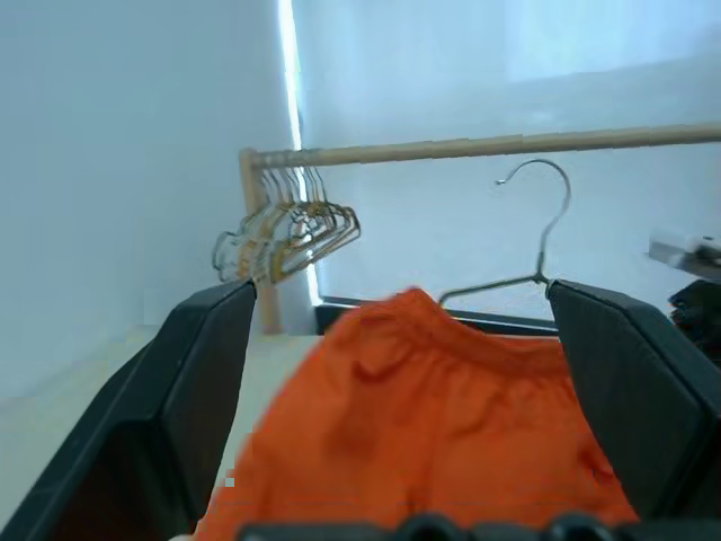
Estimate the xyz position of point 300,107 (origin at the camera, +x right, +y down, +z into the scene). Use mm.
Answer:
(-174, -479, 1279)

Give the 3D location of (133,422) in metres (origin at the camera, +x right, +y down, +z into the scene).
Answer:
(-0.031, 0.021, 0.061)

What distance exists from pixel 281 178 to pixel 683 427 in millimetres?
771

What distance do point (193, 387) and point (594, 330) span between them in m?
0.075

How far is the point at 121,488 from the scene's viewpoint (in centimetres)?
6.3

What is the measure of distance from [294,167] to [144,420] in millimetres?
739

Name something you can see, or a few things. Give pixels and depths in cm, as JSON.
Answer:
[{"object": "wooden rail", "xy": [473, 145], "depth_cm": 69.5}]

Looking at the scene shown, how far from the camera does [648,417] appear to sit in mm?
71

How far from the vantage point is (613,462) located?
8.2 centimetres

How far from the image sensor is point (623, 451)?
0.079 m

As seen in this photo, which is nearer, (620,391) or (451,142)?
(620,391)

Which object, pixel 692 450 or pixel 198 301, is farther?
pixel 198 301

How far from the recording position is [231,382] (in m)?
0.086

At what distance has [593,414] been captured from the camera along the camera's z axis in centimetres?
8.9

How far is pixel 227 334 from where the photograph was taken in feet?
0.271

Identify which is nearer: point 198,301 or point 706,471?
point 706,471

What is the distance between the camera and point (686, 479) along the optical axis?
0.211 ft
